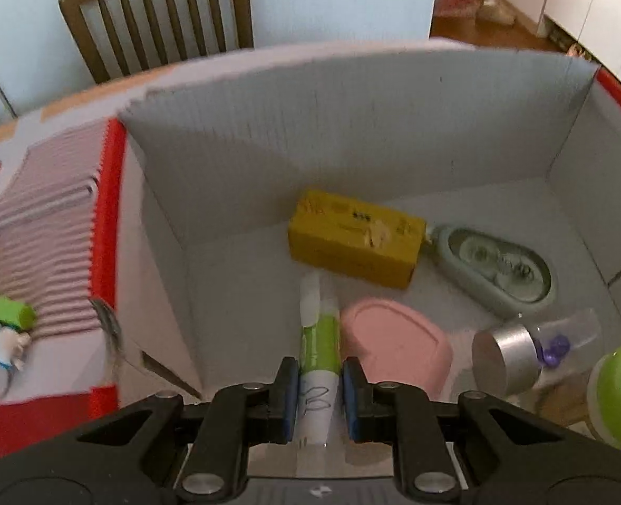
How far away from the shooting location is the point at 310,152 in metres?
0.210

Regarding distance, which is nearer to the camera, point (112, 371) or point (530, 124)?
point (112, 371)

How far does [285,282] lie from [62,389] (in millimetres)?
156

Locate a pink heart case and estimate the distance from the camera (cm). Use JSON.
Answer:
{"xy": [395, 341], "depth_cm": 18.5}

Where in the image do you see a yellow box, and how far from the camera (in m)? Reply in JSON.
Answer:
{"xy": [356, 238], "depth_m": 0.207}

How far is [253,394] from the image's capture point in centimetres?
10.1

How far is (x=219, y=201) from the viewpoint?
22.0 centimetres

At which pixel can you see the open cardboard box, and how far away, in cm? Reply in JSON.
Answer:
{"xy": [335, 127], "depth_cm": 20.0}

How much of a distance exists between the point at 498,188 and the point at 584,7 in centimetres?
217.0

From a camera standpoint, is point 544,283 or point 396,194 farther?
point 396,194

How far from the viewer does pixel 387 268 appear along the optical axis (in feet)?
0.688

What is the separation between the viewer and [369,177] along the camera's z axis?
23.5cm

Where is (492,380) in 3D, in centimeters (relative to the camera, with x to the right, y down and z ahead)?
(9.0, 6.2, 17.3)

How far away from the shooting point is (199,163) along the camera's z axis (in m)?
0.194

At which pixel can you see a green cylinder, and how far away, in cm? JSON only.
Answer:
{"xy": [0, 309], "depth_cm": 21.2}

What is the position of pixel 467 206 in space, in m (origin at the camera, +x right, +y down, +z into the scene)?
(0.107, -0.033, 0.255)

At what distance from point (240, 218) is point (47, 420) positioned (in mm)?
177

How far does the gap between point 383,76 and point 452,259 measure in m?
0.108

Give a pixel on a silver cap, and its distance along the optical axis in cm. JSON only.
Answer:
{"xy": [530, 351], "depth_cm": 16.1}

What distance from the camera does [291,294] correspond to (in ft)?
0.740

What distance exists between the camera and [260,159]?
0.204 metres

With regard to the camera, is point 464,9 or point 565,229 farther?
point 464,9

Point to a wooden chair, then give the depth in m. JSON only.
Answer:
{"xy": [161, 6], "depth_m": 0.813}
